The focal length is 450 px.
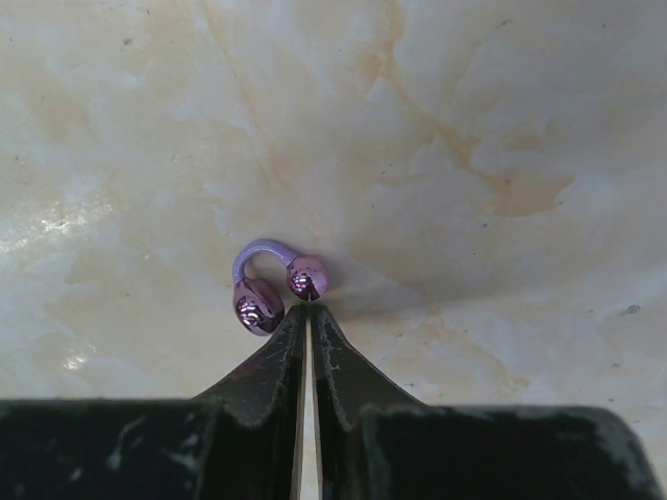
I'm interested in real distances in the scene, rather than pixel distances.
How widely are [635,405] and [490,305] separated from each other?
77mm

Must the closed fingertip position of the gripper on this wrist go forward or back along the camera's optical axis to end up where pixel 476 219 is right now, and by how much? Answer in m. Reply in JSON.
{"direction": "back", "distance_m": 0.022}

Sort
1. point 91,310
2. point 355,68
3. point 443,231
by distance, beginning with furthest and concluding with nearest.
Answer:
point 91,310
point 443,231
point 355,68

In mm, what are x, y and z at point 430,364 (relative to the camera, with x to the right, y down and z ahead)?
(35, 41, 162)

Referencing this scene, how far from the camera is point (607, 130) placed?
0.362ft

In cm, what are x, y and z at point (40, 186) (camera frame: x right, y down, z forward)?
(-8.6, -1.8, 12.8)

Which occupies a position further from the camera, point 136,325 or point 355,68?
point 136,325

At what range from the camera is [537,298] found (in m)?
0.142

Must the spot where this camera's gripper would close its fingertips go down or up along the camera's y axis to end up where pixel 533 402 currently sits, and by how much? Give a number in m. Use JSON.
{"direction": "down", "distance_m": 0.036}

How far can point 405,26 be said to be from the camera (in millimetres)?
100

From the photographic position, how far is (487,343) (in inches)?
6.06

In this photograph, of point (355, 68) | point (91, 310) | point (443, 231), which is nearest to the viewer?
point (355, 68)

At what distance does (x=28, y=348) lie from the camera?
0.558 ft

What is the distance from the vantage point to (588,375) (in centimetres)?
16.0

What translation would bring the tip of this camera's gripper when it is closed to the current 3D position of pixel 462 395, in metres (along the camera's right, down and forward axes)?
(0.057, 0.033, 0.022)

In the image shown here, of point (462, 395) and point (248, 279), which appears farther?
point (462, 395)

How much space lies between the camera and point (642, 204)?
0.121 meters

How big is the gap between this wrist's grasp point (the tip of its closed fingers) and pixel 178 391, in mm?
72

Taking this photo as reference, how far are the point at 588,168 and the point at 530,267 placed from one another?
1.28 inches

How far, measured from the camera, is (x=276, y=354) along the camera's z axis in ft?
0.323

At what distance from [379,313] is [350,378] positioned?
64 millimetres

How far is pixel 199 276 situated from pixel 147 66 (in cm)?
6.5

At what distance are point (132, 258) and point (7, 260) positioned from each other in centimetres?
4.4

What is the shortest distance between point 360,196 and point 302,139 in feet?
0.073

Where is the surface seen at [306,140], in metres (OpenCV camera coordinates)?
(-0.007, -0.028, 0.116)

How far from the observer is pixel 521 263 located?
13.4 centimetres

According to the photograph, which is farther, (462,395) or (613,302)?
(462,395)
